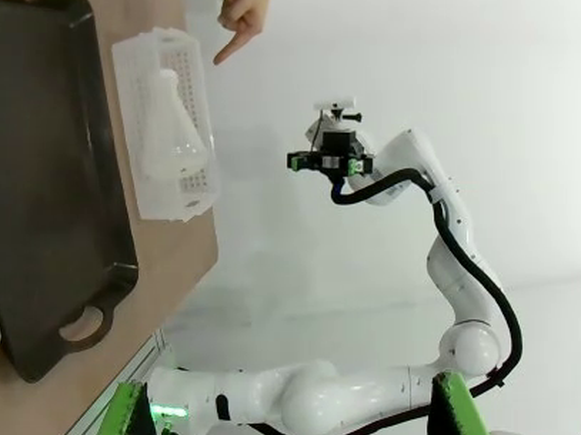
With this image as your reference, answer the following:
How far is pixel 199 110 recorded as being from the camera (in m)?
0.90

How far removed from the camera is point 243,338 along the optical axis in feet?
5.93

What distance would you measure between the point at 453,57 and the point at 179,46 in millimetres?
1000

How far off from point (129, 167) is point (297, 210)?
3.302ft

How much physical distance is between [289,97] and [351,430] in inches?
42.27

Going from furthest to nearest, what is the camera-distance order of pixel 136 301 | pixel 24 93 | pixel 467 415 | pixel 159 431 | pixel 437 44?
1. pixel 437 44
2. pixel 159 431
3. pixel 136 301
4. pixel 24 93
5. pixel 467 415

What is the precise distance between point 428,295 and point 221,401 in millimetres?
942

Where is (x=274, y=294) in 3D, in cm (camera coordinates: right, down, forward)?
(-5.4, 26.5, 176.7)

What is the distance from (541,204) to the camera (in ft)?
5.16

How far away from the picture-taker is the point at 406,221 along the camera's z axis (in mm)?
1661

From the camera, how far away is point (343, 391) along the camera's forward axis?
0.92m

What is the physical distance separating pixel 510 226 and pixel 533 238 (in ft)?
0.31

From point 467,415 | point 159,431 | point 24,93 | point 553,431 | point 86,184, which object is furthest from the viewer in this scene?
point 553,431

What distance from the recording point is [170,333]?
183.6 cm

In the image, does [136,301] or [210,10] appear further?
[210,10]

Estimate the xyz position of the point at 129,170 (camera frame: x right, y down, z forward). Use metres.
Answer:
(-0.237, -0.070, 0.733)

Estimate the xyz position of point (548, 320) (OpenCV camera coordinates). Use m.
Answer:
(0.909, 0.353, 1.636)

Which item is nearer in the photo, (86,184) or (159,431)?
(86,184)

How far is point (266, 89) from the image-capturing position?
1644 mm

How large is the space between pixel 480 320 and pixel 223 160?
3.587 feet

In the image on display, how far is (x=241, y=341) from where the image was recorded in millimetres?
1812

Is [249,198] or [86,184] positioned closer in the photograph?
[86,184]

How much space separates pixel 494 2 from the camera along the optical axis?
1477 mm
